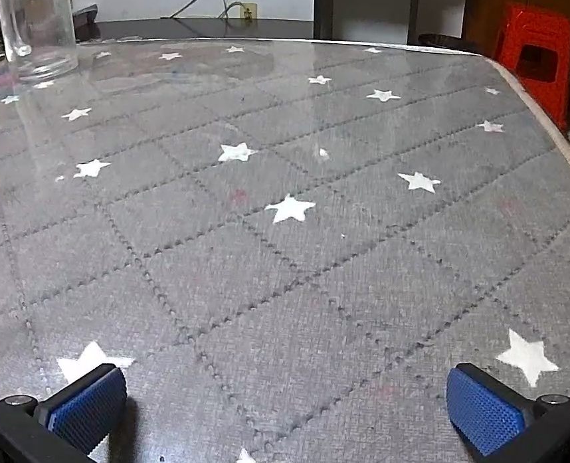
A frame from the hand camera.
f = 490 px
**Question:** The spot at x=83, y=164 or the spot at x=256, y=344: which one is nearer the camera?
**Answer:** spot at x=256, y=344

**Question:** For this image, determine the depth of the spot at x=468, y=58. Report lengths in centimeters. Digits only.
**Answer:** 48.0

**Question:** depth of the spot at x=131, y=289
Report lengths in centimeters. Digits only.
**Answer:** 19.3

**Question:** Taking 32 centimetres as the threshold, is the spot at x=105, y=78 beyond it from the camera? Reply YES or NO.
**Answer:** YES.

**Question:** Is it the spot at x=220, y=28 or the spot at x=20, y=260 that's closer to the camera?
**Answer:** spot at x=20, y=260

